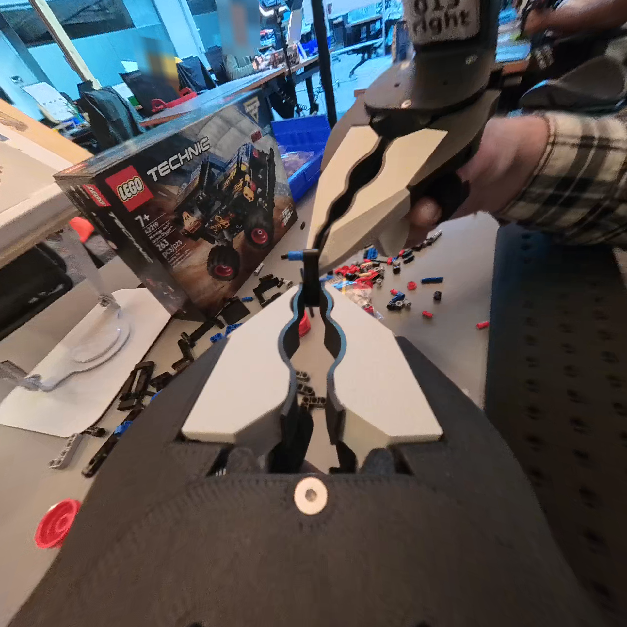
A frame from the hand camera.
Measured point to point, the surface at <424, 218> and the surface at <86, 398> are 39.2 centimeters apart.
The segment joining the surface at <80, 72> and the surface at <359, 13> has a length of 478.1 centimeters.
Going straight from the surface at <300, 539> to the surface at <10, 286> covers 149.6 centimeters.
